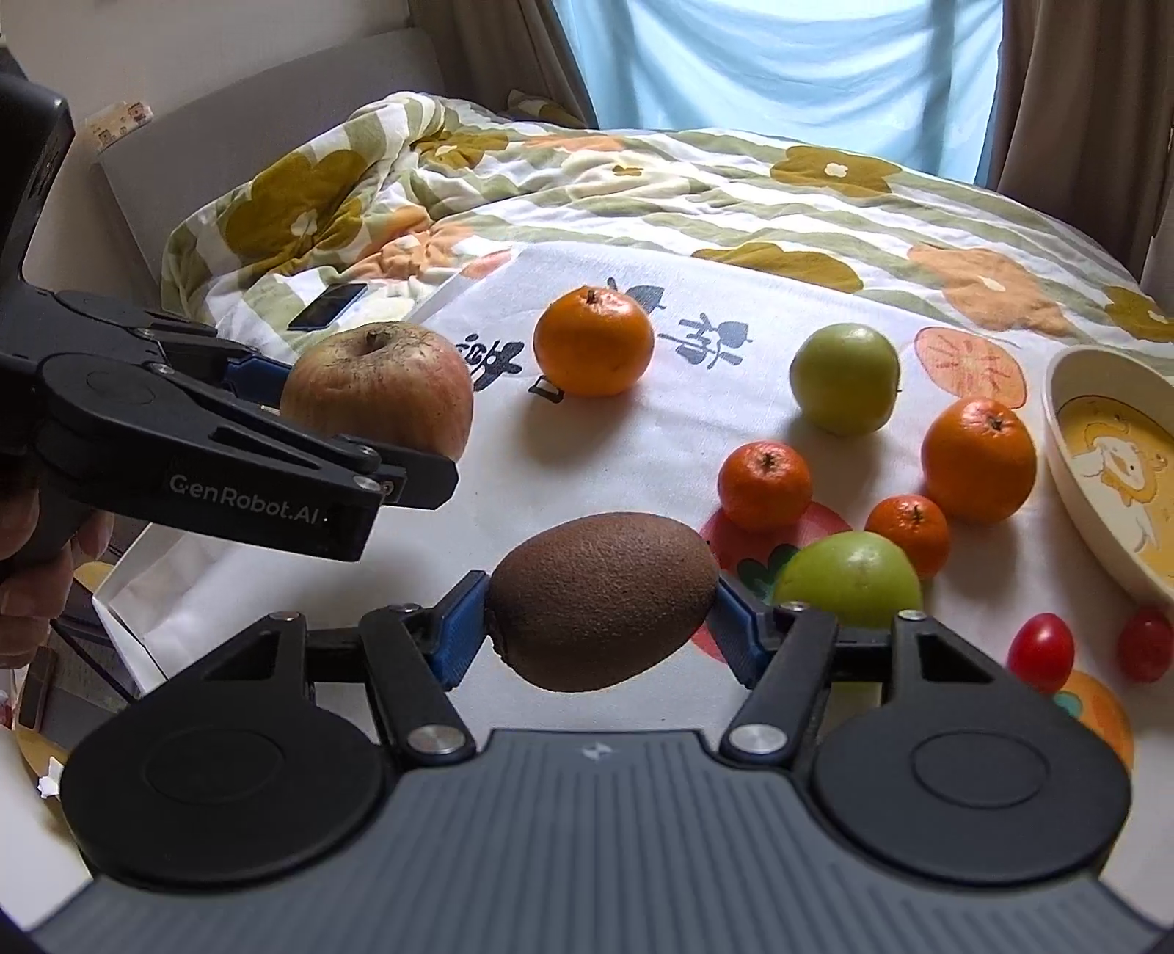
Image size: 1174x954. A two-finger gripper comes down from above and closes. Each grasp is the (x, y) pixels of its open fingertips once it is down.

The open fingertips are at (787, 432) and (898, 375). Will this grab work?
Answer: Yes

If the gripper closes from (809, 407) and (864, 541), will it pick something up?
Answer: No

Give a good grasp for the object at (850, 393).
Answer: [[780, 401], [900, 404]]

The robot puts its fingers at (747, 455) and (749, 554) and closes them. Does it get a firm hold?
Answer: Yes

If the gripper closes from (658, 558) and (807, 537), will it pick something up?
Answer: No

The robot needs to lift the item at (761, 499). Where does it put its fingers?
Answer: [[691, 487], [830, 519]]

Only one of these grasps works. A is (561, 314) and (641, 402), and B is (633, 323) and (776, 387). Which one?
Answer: A

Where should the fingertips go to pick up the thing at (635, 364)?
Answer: [[522, 346], [665, 368]]

